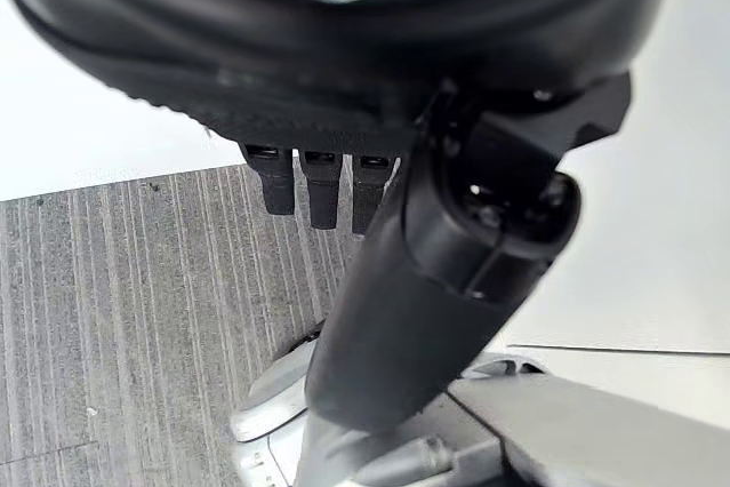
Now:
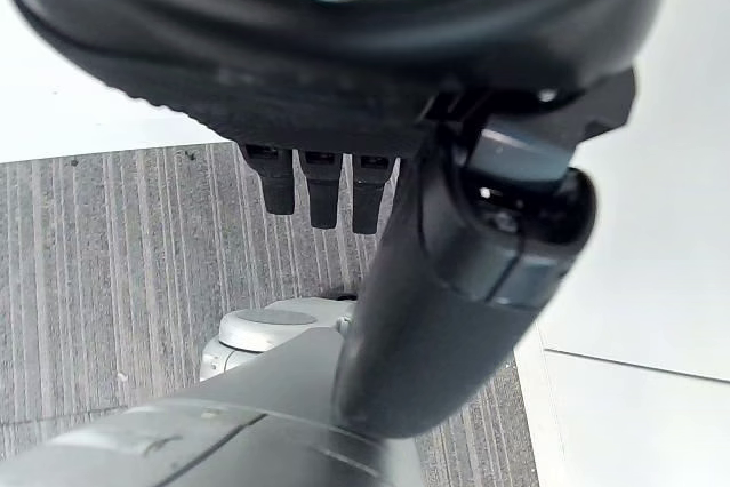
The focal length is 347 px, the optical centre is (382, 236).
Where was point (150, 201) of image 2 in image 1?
[115, 234]
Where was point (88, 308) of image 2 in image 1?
[56, 344]
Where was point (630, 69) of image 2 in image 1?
on the gripper
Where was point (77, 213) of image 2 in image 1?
[43, 250]
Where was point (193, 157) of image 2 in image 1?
[157, 188]
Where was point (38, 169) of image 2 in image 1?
[4, 210]
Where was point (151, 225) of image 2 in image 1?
[117, 257]
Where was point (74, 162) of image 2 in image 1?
[40, 202]
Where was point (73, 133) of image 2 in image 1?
[39, 173]
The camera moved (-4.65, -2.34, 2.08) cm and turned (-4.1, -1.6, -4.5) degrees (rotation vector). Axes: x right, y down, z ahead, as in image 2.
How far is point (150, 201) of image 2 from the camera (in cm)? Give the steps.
In image 1: (115, 234)
Lens distortion: small
Without the rotation = (115, 234) rotated by (4.1, 1.6, 4.5) degrees = (131, 189)
Shift in x = 131 - 150 = -19 px
Pixels from centre = 131 - 382 = -251 px
Depth = (focal length * move right - pixels from centre * move ahead) / shift = (347 * (-4.65) - (-251) * 2.08) / (-19) = (-1613.55 - (-522.08)) / (-19) = -1091.47 / (-19) = 57.4 cm
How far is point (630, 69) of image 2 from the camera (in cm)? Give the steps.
In image 1: it moves with the camera, so can't triangulate
Estimated depth ~ 5.4 cm
